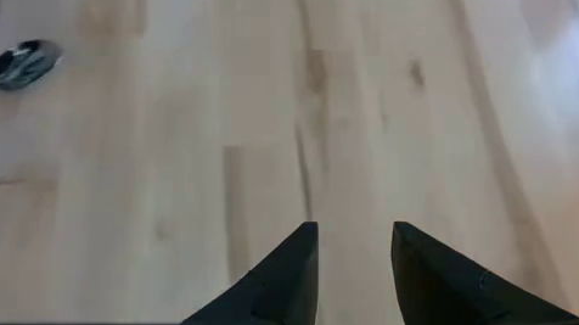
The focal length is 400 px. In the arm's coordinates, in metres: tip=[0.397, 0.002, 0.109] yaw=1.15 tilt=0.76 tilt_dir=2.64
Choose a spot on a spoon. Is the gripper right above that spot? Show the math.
Spoon: pixel (29, 60)
Spot straight below the gripper: (331, 289)
Offset right in the picture ≈ -0.178 m
Offset up in the picture ≈ 0.126 m
Picture right, in the arm's axes = (cos(yaw), sin(yaw)) = (cos(1.15), sin(1.15)) = (0.408, 0.913)
Picture up, in the arm's axes = (-sin(yaw), cos(yaw)) = (-0.913, 0.408)
Move = offset right · picture right + offset up · picture up = -0.178 · (0.408, 0.913) + 0.126 · (-0.913, 0.408) = (-0.188, -0.111) m
Target = tip + move = (0.397, 0.002) + (-0.188, -0.111) = (0.209, -0.109) m
Distance to move = √((-0.188)² + (-0.111)²) = 0.218 m
Lined up (within 0.02 m)? 0.218 ≥ 0.02, so no
